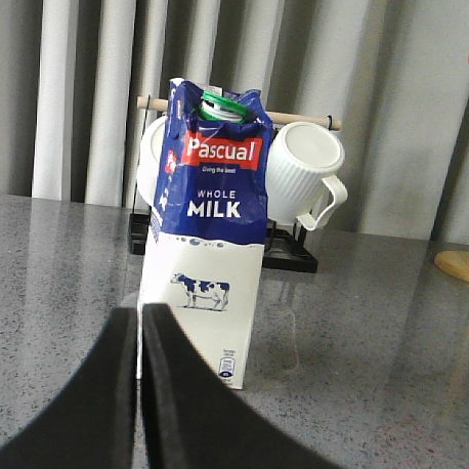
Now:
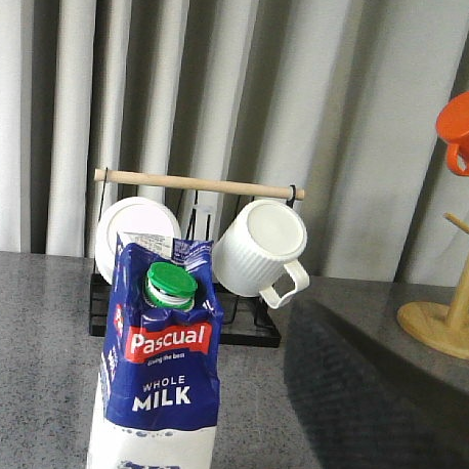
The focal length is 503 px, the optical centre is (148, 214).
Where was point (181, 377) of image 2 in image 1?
[232, 192]
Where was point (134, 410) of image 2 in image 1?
[189, 215]
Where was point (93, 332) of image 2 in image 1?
[135, 250]
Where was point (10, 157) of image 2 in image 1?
[55, 104]
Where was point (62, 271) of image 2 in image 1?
[102, 214]
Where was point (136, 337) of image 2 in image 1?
[192, 140]
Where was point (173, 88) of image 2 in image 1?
[211, 38]
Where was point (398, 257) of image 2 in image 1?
[434, 213]
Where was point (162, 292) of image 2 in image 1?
[215, 107]
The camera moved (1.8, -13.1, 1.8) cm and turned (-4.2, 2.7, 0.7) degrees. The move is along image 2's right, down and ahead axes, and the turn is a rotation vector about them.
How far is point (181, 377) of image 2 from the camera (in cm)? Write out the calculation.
Same point in image 1: (232, 192)
Lens distortion: small
Corrected for the turn = (232, 192) rotated by (4.2, -2.7, -0.7) degrees = (208, 154)
Disparity in y = 154 - 377 = -223 px
Pixels from centre = 154 - 214 = -60 px
Depth = (focal length · move down - pixels from centre · move ahead) / disparity = (503 · (-13.1) - (-60) · 1.8) / (-223) = (-6589.3 - (-108)) / (-223) = -6481.3 / (-223) = 29.1 cm
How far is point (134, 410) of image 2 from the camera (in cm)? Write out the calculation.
Same point in image 1: (189, 215)
Lens distortion: small
Corrected for the turn = (189, 215) rotated by (4.2, -2.7, -0.7) degrees = (165, 178)
Disparity in y = 178 - 410 = -232 px
Pixels from centre = 178 - 214 = -36 px
Depth = (focal length · move down - pixels from centre · move ahead) / disparity = (503 · (-13.1) - (-36) · 1.8) / (-232) = (-6589.3 - (-64.8)) / (-232) = -6524.5 / (-232) = 28.1 cm
